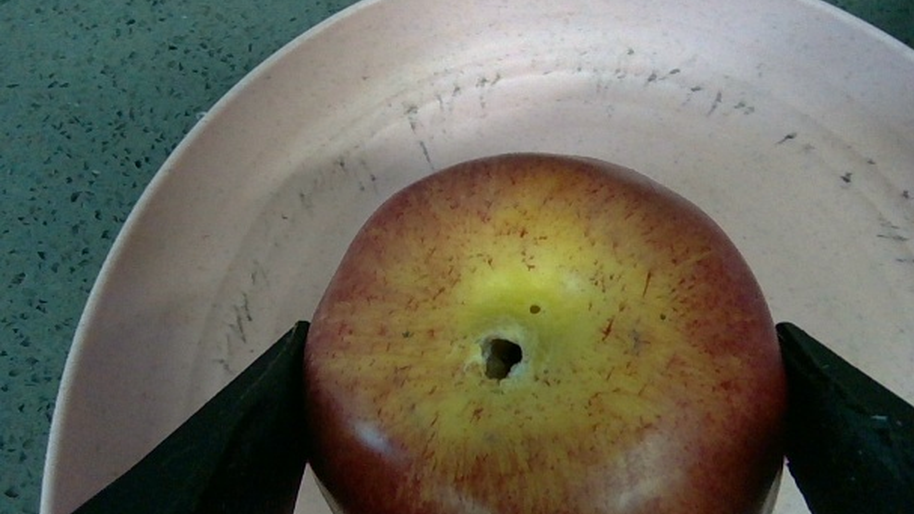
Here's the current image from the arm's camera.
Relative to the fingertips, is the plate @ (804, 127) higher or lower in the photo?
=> higher
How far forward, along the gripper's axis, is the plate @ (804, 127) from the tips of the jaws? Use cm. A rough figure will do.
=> 7cm
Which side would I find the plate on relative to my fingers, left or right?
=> right
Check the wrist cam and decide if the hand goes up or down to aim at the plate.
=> up
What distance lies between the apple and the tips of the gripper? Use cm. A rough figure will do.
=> 3cm
